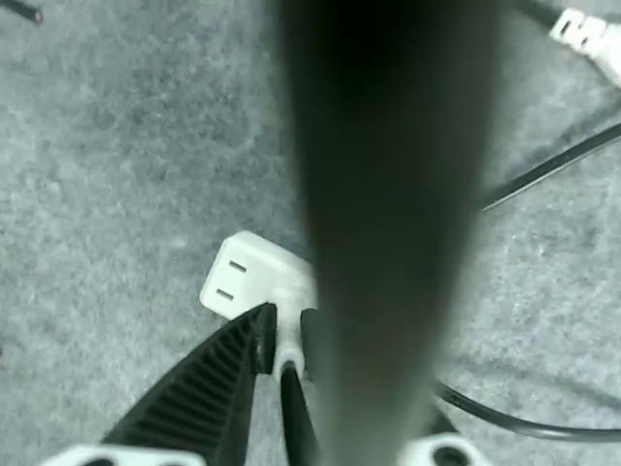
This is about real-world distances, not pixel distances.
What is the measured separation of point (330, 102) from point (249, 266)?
67 millimetres

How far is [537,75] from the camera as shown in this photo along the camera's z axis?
0.14 m

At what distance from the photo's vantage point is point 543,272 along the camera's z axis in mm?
156

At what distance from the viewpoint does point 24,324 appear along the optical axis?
19.1 cm

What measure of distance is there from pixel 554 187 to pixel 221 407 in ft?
0.42

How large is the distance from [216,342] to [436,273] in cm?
8.1

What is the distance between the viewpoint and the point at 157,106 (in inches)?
6.51

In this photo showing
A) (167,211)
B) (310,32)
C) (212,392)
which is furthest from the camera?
(167,211)

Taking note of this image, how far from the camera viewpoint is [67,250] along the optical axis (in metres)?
0.18

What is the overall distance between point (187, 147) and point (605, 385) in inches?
7.01

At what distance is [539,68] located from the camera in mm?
145

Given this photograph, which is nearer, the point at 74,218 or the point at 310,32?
the point at 310,32

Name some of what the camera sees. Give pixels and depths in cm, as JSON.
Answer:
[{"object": "gray carpet", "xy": [117, 146], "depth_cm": 17.0}, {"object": "white socket", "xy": [238, 276], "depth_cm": 16.9}]

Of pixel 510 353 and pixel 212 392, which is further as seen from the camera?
pixel 510 353

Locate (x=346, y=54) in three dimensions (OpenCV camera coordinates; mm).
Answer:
(8, -58, 142)

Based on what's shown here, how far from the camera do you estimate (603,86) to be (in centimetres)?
14.3

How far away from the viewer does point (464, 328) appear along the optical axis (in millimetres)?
164

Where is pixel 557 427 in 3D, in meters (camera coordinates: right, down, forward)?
(0.089, 0.073, 0.165)
